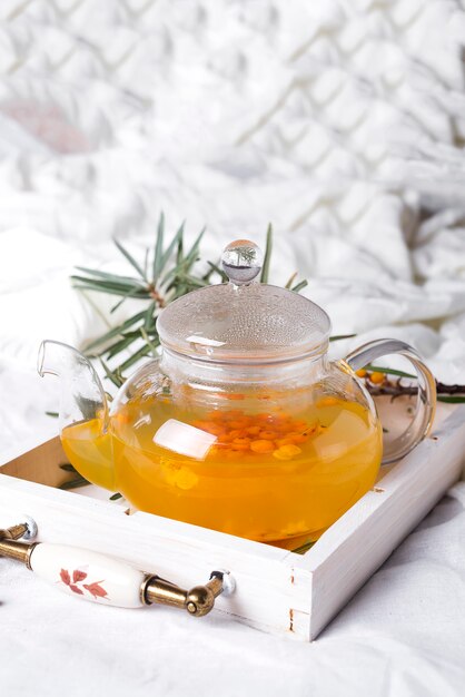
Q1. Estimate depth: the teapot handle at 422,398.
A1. about 83.1 cm

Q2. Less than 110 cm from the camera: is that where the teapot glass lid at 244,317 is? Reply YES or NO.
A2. YES

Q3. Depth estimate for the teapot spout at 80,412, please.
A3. about 80.2 cm

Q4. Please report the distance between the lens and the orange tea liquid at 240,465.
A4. about 73.4 cm

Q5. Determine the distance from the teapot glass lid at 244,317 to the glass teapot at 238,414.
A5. about 4.7 cm

